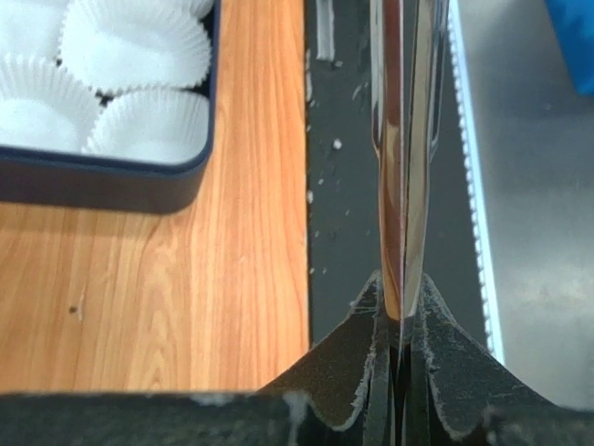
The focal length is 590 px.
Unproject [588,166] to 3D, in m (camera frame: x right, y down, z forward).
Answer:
(0.237, -0.046, 0.451)

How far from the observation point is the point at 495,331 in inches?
14.82

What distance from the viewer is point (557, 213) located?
426mm

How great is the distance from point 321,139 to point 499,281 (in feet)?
0.506

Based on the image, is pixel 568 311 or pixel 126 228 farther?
pixel 568 311

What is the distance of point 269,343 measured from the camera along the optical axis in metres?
0.340

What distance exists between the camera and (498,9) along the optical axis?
0.485 m

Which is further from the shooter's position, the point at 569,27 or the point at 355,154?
the point at 569,27

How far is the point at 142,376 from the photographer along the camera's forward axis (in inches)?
12.53

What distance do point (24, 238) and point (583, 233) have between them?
14.49 inches

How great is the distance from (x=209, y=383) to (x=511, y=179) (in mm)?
256

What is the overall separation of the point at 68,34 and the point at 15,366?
171 millimetres

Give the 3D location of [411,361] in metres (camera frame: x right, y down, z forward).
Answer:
(0.018, 0.021, 0.090)

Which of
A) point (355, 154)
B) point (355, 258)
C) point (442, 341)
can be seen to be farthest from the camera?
point (355, 154)

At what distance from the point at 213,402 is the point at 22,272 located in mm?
314

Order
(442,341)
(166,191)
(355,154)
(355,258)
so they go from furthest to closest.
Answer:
(355,154) → (355,258) → (166,191) → (442,341)

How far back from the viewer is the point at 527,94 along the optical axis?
0.459 metres

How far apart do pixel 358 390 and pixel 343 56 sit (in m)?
0.372

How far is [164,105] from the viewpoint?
34.6 centimetres

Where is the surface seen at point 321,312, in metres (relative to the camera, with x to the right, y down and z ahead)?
(0.016, 0.052, 0.353)

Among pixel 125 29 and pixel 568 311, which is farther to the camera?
pixel 568 311

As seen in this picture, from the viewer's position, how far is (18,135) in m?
0.335

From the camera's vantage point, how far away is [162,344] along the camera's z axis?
32.6cm
